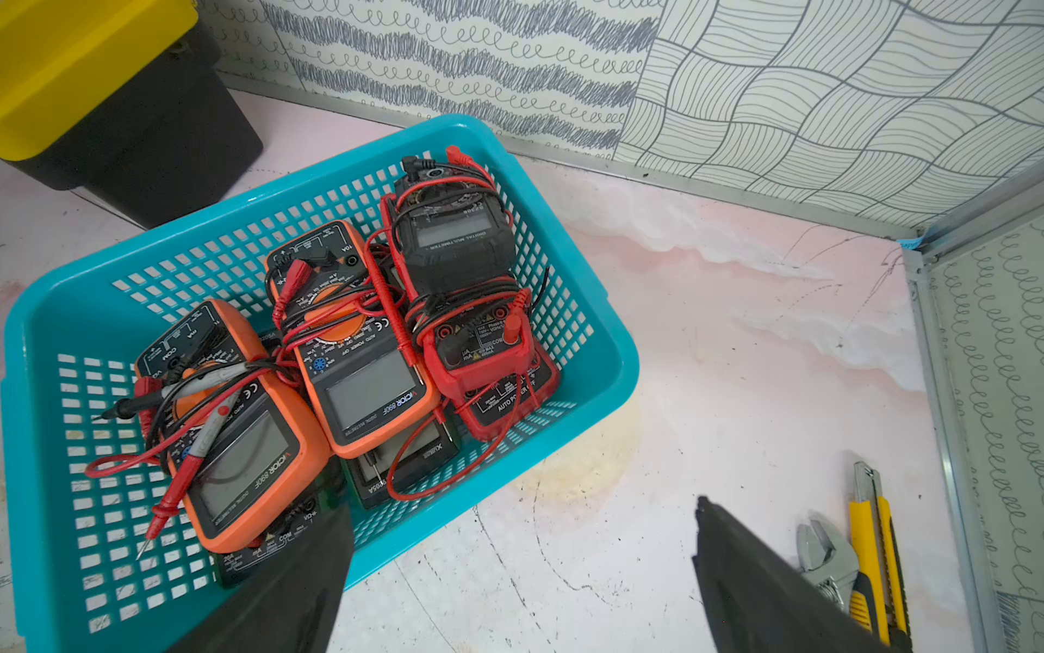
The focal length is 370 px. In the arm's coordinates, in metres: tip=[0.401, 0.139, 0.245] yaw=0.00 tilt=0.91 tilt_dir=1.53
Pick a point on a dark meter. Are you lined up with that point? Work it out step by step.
Dark meter: at (269, 452)
Going straight down, the gripper lands at: (501, 513)
Error right in the picture: about -0.149 m
Error up in the picture: about 0.031 m
Picture right, in the arm's axes = (cos(yaw), sin(yaw)) = (cos(0.00), sin(0.00)) = (1.000, 0.000)
Picture up, in the arm's axes = (-sin(yaw), cos(yaw)) = (0.000, 1.000)
Move = error right * picture right + error up * picture up = -0.149 * (1.000, 0.000) + 0.031 * (0.000, 1.000) = (-0.149, 0.031) m
Goal = tip + move = (0.401, 0.139) + (-0.149, 0.031) = (0.252, 0.170) m
Distance to move = sqrt((-0.149)^2 + 0.031^2) = 0.152 m
Lined up (within 0.02 m)? 0.152 >= 0.02, so no
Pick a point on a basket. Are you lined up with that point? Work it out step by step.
Basket: at (92, 599)
Going straight down, the gripper lands at: (501, 513)
Error right in the picture: about -0.223 m
Error up in the picture: about -0.042 m
Picture right, in the arm's axes = (cos(yaw), sin(yaw)) = (cos(0.00), sin(0.00)) = (1.000, 0.000)
Picture up, in the arm's axes = (-sin(yaw), cos(yaw)) = (0.000, 1.000)
Move = error right * picture right + error up * picture up = -0.223 * (1.000, 0.000) + (-0.042) * (0.000, 1.000) = (-0.223, -0.042) m
Goal = tip + move = (0.401, 0.139) + (-0.223, -0.042) = (0.178, 0.097) m
Distance to move = sqrt((-0.223)^2 + (-0.042)^2) = 0.227 m
Lined up (within 0.02 m)? 0.227 >= 0.02, so no
